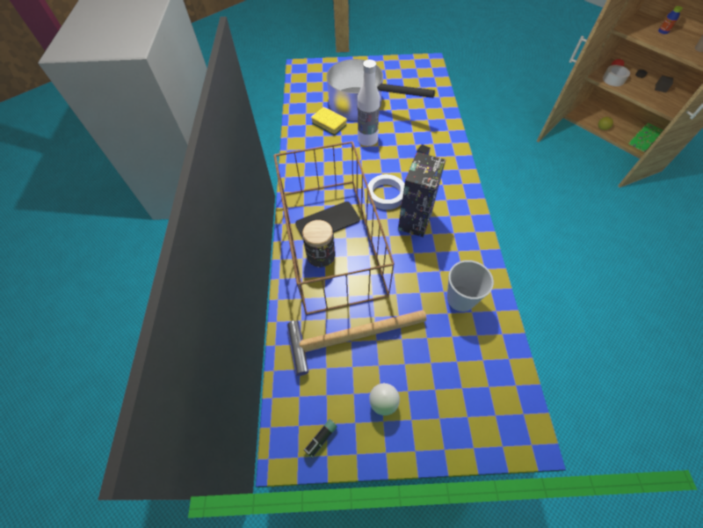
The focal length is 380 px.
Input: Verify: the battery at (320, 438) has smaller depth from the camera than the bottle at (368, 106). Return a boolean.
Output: true
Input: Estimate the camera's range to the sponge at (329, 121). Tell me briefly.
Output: Close to 1.143m.
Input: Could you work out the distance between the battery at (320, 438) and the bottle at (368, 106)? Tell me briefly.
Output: roughly 0.801m
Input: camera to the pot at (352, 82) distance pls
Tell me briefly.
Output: Close to 1.249m.
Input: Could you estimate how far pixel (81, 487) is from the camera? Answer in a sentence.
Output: I'd say 1.308m.
